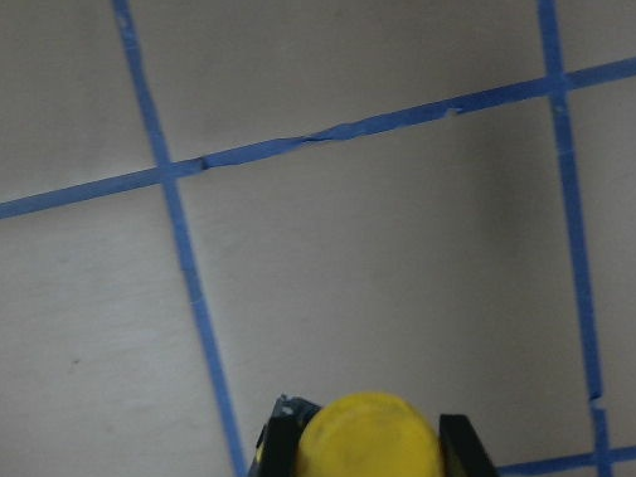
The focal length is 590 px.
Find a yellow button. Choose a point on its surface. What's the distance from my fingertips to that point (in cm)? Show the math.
Where the fingertips would meet: pixel (366, 451), depth ≈ 16.0 cm
Yellow button: pixel (369, 466), depth ≈ 13.7 cm
Forward = object depth − fingertip depth = 13.7 − 16.0 = -2.3 cm
Right of the fingertips ≈ -0.1 cm
Down from the fingertips ≈ -0.5 cm
Straight-line distance = √(forward² + right² + down²) = √((-2.3)² + (-0.1)² + (-0.5)²) = 2.4 cm
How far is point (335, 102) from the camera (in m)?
0.35
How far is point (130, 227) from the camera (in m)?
0.38
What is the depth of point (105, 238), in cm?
37.9
